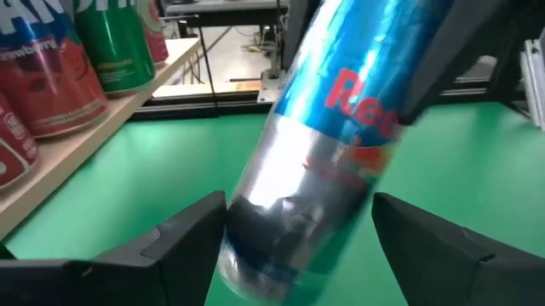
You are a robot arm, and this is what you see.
Input: on the wrist cam picture how far up or down is the red Coca-Cola can @ (18, 144) from where the fingers aim
Output: 10 millimeters up.
Input: How much distance separates the camera from the red Coca-Cola can @ (18, 144)?
Output: 151 millimeters.
Input: what's the side-to-side gap from the fingers to the red Coca-Cola can @ (18, 144)
Output: 153 millimeters to the left.
